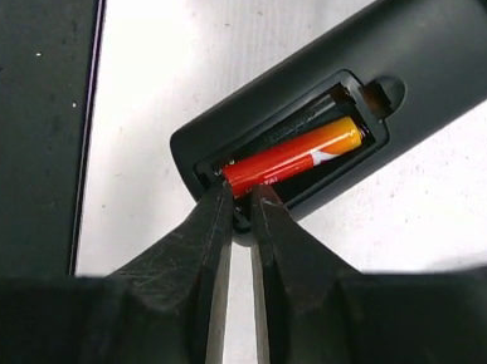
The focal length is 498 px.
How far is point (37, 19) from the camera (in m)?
0.278
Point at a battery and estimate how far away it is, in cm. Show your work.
Location: (292, 157)
Endpoints: (229, 182), (360, 130)
Size in pixels = sqrt((360 - 229)^2 + (182 - 130)^2) = 141 px
Real size: about 4.1 cm
Distance = focal length * real size / size in pixels = 498 * 4.1 / 141 = 14.5 cm
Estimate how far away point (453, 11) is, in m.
0.147
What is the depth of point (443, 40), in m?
0.147
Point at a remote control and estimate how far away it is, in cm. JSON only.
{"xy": [442, 34], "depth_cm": 14.7}
